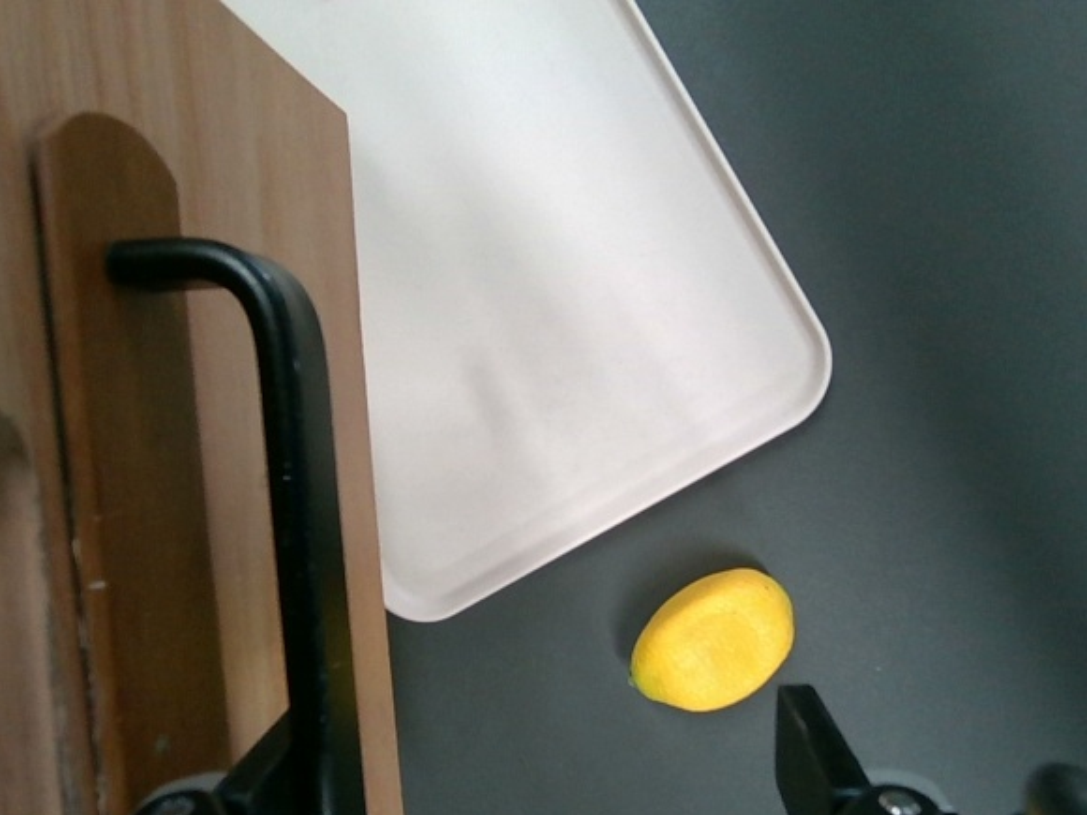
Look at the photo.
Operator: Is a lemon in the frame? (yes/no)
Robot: yes
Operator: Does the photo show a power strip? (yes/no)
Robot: no
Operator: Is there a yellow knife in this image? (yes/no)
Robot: no
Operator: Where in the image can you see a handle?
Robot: x=302, y=564
